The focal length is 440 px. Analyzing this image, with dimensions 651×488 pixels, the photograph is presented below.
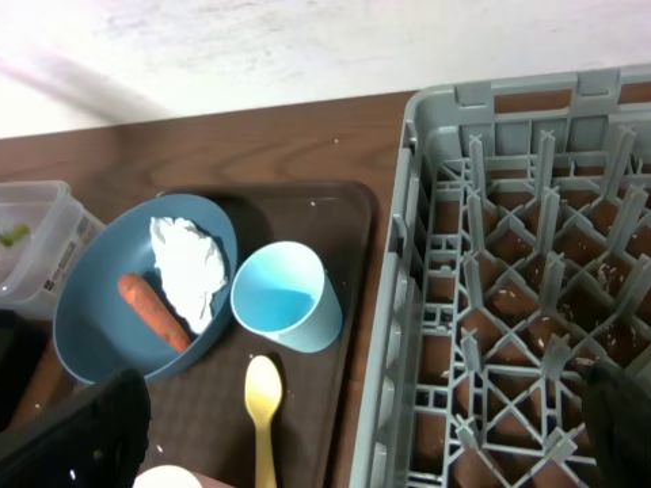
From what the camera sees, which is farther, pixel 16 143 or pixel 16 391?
pixel 16 143

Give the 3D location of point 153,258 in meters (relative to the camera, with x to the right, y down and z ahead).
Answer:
(-0.190, 0.016, 0.506)

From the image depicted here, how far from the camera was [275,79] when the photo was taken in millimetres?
548

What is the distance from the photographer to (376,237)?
0.430 m

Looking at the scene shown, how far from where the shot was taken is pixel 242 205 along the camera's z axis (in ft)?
1.691

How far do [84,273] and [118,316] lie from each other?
5.7 cm

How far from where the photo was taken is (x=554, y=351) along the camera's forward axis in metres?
0.256

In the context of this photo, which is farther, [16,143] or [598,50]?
[16,143]

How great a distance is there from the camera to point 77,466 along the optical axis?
0.078 meters

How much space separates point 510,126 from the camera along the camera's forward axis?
0.381 m

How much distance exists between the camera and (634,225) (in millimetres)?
305

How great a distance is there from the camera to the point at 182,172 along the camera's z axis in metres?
0.582

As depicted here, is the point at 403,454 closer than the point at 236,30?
Yes

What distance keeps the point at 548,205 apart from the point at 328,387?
0.743ft

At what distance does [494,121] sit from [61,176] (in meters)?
0.607

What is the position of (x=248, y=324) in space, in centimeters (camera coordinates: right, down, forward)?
(-5.7, 6.1, 33.6)

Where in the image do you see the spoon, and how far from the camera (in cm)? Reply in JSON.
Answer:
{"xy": [261, 399], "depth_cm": 37.8}

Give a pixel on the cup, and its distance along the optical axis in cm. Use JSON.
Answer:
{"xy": [288, 298], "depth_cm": 39.3}

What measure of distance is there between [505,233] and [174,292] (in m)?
0.319
